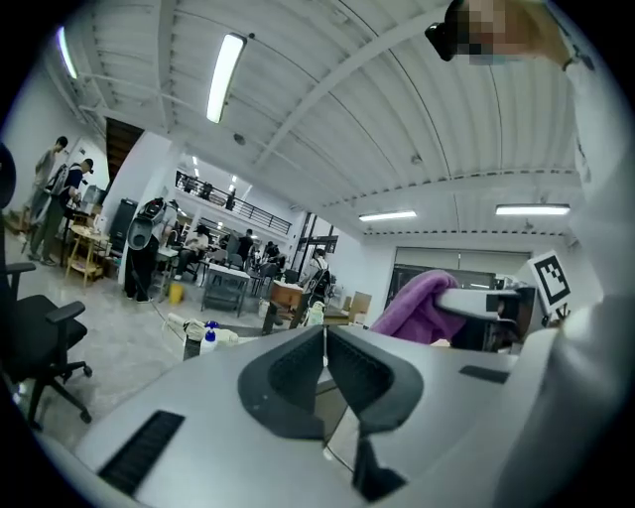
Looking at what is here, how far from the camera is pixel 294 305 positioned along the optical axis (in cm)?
307.4

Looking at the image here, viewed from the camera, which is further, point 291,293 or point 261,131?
point 291,293

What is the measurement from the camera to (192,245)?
2.45 meters

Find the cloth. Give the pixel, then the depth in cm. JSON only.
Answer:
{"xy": [421, 307], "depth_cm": 16.4}

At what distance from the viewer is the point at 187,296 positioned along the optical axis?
208.9 centimetres

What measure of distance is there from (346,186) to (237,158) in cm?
219.7

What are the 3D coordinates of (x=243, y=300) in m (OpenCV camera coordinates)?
(-1.487, 0.886, 2.600)

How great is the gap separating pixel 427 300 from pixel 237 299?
10.467 ft

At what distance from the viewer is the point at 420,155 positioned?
59.61 inches

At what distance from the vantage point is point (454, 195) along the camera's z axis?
1.90 metres

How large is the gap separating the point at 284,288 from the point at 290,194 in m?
2.05

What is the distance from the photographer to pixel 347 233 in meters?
4.57

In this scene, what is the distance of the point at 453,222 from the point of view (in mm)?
2600

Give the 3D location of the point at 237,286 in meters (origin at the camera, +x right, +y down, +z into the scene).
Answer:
(-1.656, 0.644, 2.697)

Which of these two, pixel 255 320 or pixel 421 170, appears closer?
pixel 421 170

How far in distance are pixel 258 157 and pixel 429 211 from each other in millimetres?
3453

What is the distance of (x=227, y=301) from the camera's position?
8.297 feet

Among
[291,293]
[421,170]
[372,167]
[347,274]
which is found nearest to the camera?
[421,170]
